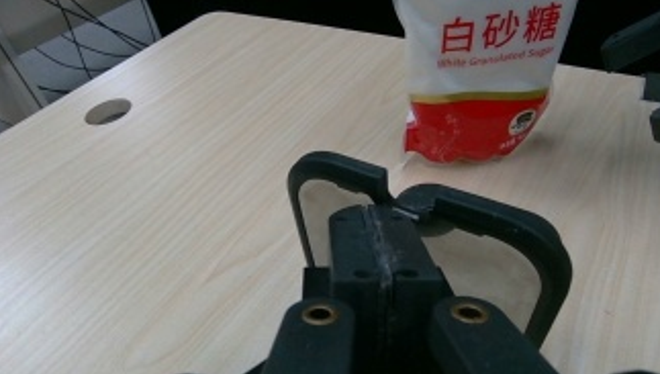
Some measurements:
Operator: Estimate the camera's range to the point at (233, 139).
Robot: Maybe 40.1 cm.
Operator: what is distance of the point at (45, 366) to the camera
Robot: 25.4 cm.
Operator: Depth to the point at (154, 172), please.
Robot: The point at (154, 172) sits about 37.8 cm away.
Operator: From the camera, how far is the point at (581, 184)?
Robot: The camera is 31.8 cm from the point at (581, 184).
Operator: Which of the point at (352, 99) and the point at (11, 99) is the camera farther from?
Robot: It would be the point at (11, 99).
